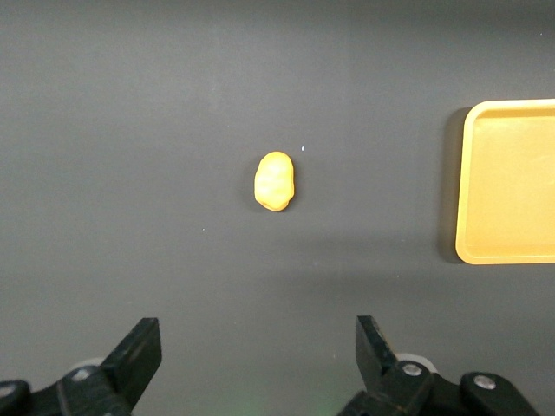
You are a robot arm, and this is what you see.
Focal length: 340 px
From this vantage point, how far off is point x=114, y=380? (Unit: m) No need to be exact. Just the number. 0.11
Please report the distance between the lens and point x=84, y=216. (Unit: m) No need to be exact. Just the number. 0.58
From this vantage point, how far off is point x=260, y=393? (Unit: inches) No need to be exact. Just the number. 25
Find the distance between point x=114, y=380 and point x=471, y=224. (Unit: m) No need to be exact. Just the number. 0.59
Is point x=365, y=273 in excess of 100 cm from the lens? no
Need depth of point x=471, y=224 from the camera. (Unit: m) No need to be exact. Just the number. 0.57
